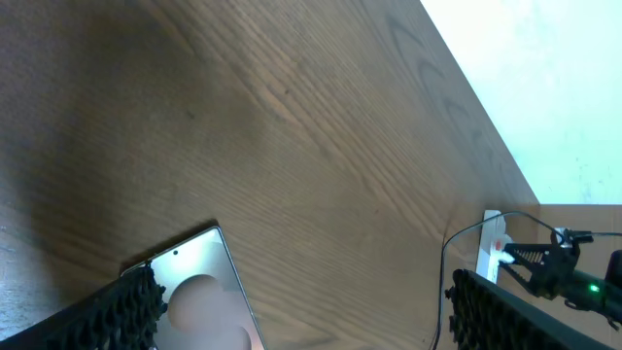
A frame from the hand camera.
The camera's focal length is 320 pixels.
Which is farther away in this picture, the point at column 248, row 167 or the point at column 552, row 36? The more distant is the point at column 552, row 36.
